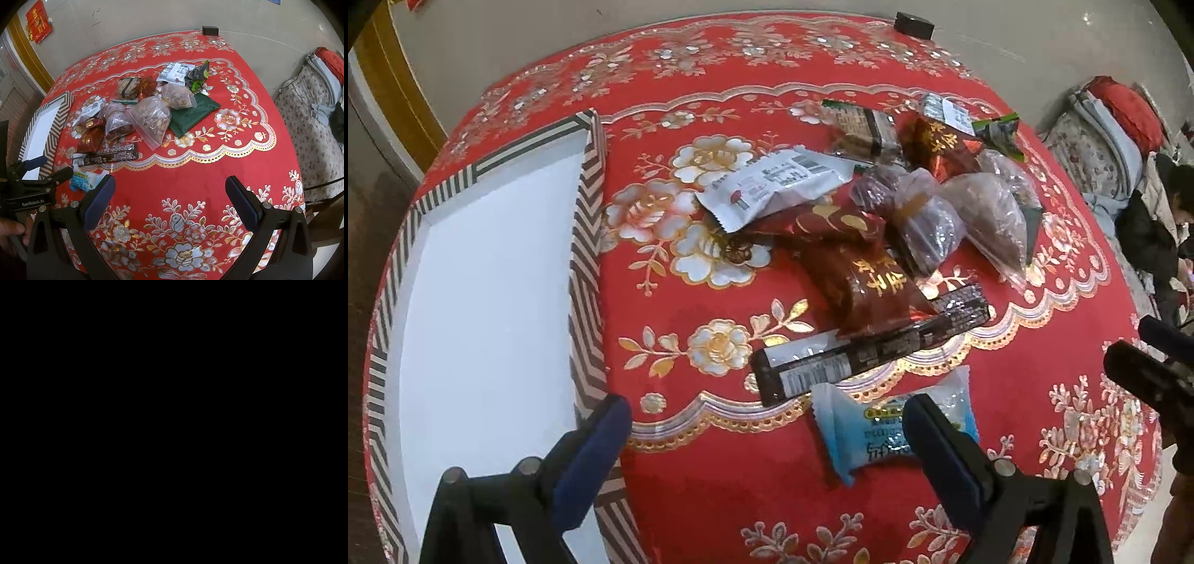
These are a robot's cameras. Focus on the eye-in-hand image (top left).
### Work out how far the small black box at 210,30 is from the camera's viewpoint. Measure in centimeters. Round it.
38 cm from the camera.

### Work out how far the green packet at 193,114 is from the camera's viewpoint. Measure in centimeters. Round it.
21 cm from the camera.

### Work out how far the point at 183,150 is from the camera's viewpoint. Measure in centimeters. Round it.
19 cm from the camera.

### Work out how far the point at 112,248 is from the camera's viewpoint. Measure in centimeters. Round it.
13 cm from the camera.

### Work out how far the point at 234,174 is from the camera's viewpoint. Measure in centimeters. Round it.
17 cm from the camera.

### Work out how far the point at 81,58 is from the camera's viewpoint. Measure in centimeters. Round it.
50 cm from the camera.

